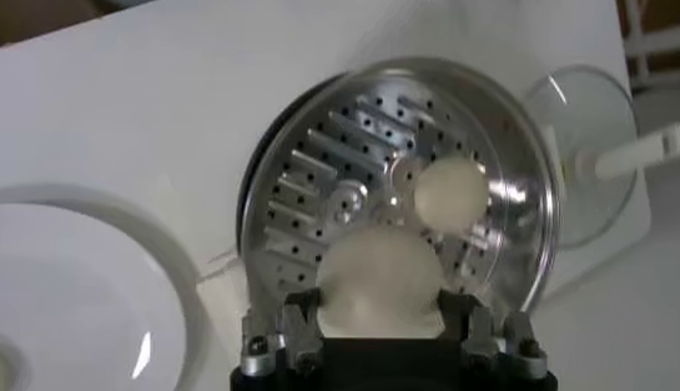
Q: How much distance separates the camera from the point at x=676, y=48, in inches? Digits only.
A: 46.9
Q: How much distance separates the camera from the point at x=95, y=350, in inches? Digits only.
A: 19.0
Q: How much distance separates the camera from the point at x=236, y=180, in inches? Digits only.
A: 20.2
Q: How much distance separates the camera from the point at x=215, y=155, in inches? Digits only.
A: 19.8
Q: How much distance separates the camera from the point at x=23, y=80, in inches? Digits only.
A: 17.2
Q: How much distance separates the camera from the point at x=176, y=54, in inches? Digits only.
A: 18.8
